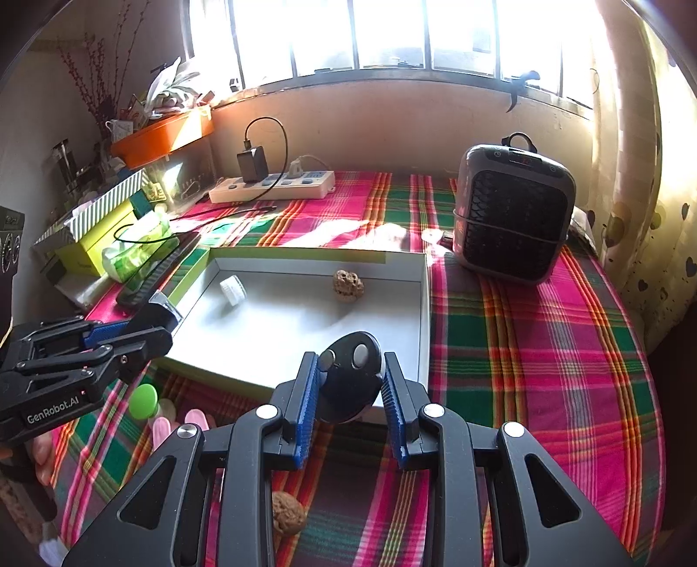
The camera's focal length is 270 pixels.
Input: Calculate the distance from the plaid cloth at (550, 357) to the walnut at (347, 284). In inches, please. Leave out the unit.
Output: 7.7
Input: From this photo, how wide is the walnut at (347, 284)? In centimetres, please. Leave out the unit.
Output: 2.7
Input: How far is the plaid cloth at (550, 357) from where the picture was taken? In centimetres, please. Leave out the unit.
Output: 18.0
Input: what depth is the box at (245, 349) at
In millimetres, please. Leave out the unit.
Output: 219
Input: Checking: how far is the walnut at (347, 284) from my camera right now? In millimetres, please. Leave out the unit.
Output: 230
